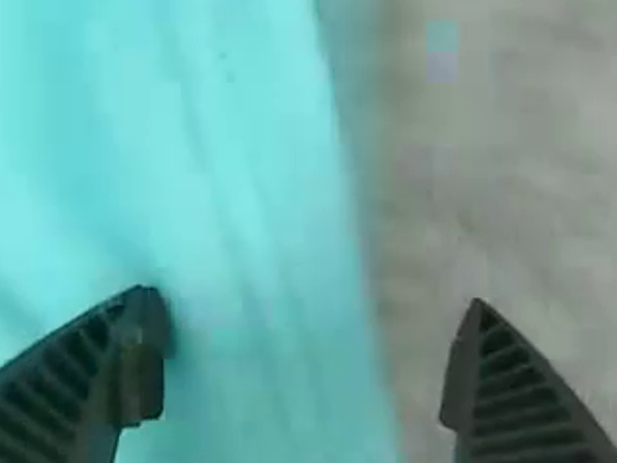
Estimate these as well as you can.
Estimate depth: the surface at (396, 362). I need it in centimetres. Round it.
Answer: 18 cm
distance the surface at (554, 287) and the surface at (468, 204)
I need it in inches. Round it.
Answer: 1 in
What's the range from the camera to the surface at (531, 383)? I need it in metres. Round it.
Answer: 0.11 m
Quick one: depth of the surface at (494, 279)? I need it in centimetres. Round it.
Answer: 18 cm
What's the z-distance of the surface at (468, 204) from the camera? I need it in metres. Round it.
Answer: 0.18 m
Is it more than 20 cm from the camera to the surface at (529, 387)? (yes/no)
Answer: No
